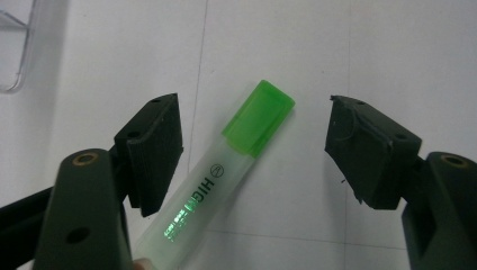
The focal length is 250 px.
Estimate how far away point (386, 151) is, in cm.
7.6
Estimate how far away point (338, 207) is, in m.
0.140
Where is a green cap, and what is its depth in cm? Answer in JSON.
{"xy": [255, 122], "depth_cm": 13.4}
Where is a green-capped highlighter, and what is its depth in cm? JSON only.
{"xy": [169, 239], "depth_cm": 12.7}
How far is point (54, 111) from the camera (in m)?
0.154
